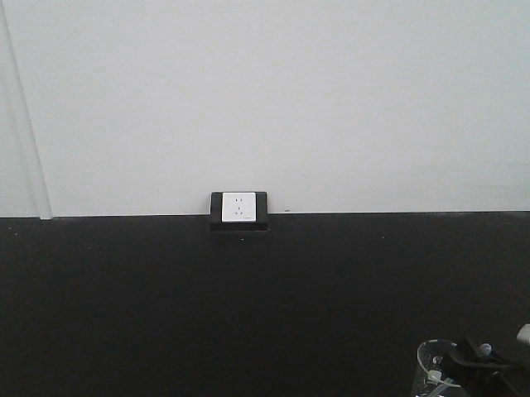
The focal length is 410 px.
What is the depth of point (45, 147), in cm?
101.7
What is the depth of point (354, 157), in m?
1.050
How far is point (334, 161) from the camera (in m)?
1.054
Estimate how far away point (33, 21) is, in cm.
89.3
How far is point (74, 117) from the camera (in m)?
0.994
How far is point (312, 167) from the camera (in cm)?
106.1
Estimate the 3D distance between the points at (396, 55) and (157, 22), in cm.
55.3
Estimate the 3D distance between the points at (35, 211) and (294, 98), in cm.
74.3
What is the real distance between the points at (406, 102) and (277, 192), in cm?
39.4
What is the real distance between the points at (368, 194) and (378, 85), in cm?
28.7
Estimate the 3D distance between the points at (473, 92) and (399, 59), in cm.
20.5
